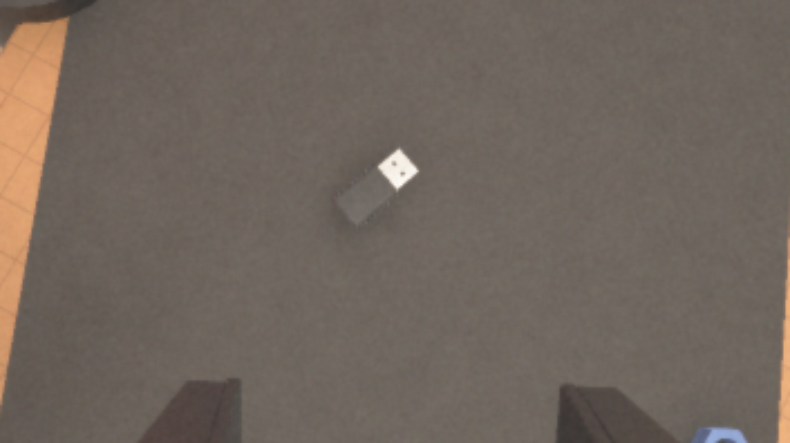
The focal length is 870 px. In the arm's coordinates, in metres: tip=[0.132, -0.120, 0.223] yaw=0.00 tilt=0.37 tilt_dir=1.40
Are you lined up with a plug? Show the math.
Plug: at (374, 189)
Where the gripper would land: (316, 368)
Offset right in the picture ≈ 0.022 m
Offset up in the picture ≈ 0.070 m
Picture right, in the arm's axes = (cos(yaw), sin(yaw)) = (cos(0.00), sin(0.00)) = (1.000, 0.000)
Picture up, in the arm's axes = (-sin(yaw), cos(yaw)) = (0.000, 1.000)
Move = offset right × picture right + offset up × picture up = 0.022 × (1.000, 0.000) + 0.070 × (0.000, 1.000) = (0.022, 0.070) m
Goal = tip + move = (0.132, -0.120) + (0.022, 0.070) = (0.154, -0.050) m
Length of the move = √(0.022² + 0.070²) = 0.073 m
Lined up (within 0.02 m)? 0.073 ≥ 0.02, so no
